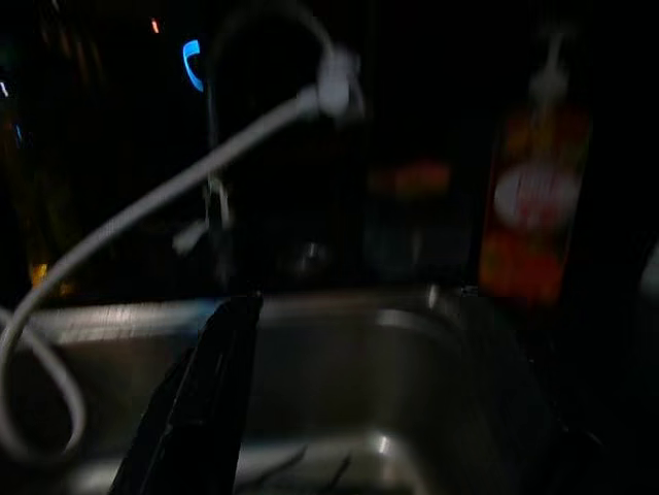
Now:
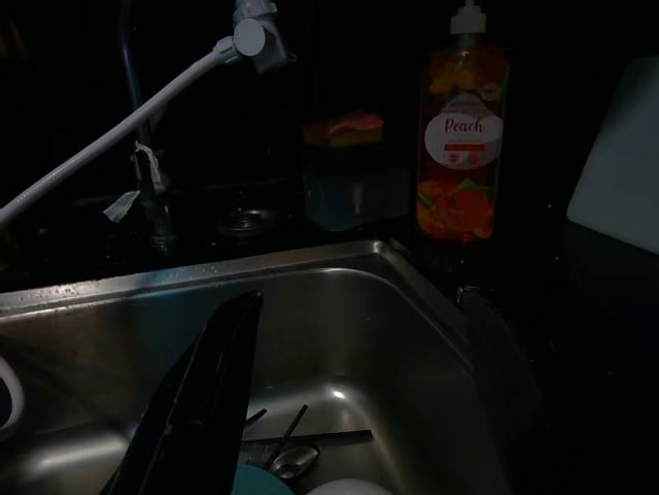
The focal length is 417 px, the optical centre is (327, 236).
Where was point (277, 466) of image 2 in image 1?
out of view
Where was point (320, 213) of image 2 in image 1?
[378, 259]
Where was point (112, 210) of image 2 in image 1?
[180, 245]
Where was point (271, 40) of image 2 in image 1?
[352, 101]
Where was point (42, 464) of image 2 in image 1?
[91, 481]
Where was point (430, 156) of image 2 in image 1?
[499, 213]
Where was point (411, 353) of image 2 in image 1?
[466, 416]
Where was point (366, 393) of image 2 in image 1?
[411, 448]
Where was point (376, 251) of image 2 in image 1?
[432, 301]
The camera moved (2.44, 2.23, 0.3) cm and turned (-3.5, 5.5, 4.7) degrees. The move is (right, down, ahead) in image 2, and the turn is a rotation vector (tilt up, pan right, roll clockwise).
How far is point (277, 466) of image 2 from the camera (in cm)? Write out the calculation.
In image 1: out of view, so can't triangulate
Estimated depth ≈ 46.7 cm
